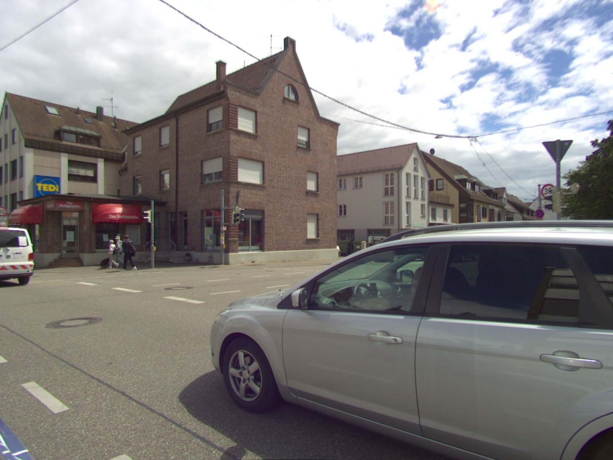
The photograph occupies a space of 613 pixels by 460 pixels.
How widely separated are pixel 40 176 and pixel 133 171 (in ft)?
37.3

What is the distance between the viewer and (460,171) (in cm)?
5964

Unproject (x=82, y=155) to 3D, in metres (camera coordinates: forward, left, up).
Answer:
(35.80, 21.48, 6.94)

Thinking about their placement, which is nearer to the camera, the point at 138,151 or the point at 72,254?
the point at 72,254

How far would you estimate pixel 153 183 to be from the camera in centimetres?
2670

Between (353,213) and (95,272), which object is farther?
(353,213)

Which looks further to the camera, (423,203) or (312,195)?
(423,203)

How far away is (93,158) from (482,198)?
45.9m

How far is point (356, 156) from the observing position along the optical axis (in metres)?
40.7

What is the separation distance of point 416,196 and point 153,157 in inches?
960

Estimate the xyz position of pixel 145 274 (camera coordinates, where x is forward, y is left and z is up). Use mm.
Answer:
(16970, 7275, -1940)

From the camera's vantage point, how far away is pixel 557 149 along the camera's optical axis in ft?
40.0

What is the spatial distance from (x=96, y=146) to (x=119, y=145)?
9.00ft

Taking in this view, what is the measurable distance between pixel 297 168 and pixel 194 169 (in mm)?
6849

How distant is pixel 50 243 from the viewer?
21.7 meters

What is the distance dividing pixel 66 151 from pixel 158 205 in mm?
16507

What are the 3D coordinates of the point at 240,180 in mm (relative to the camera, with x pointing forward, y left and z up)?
(22165, 3862, 2789)

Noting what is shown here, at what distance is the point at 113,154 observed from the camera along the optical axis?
126 feet

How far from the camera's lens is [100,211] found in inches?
867

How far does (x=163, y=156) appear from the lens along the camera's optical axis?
1020 inches

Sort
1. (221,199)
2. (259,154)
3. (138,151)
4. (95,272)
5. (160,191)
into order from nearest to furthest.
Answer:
(95,272) < (221,199) < (259,154) < (160,191) < (138,151)

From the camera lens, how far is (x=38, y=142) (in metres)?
33.1

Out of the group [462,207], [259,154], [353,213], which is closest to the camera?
[259,154]
